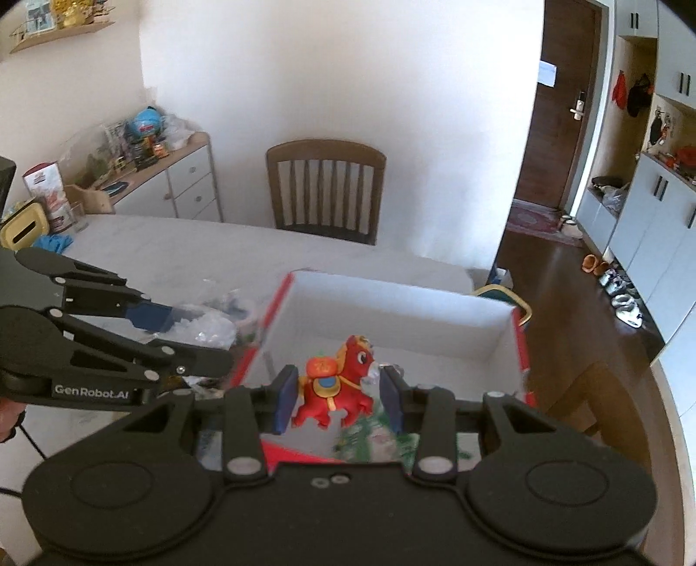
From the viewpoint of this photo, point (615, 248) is 1.570 m away.
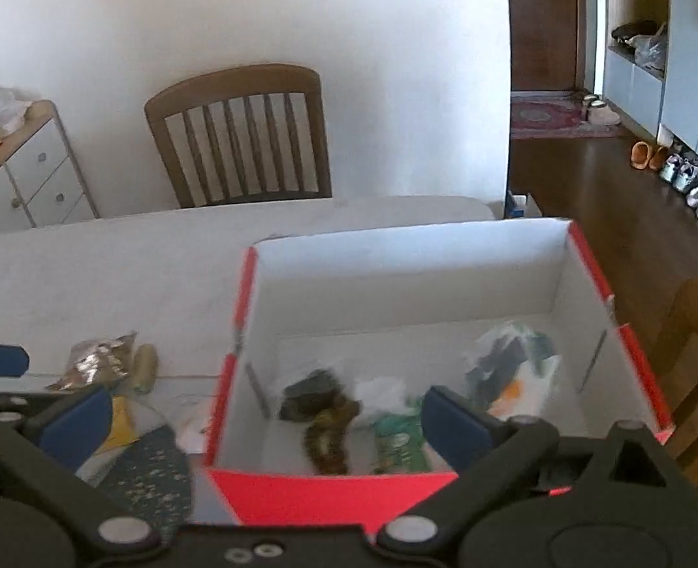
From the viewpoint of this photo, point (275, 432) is 0.359 m away.
